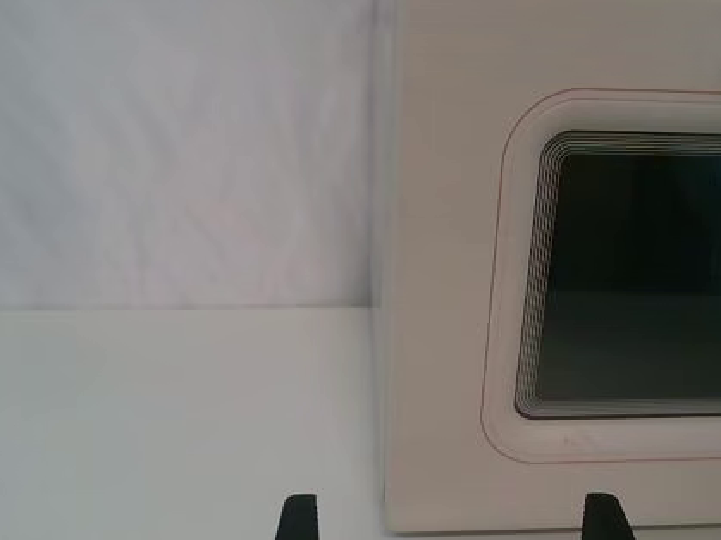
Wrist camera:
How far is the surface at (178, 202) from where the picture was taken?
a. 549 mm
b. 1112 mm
a.
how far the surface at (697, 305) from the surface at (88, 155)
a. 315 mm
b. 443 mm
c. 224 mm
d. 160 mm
b.
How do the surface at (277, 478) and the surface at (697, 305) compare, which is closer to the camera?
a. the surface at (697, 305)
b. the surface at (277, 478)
a.
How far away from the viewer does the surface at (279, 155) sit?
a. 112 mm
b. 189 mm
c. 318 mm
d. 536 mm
d.
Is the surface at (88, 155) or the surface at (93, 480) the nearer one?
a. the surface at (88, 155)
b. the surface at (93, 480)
b.
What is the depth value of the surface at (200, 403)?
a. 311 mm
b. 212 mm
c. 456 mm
c.
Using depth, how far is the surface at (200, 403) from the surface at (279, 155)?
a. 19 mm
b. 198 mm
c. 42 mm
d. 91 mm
b.
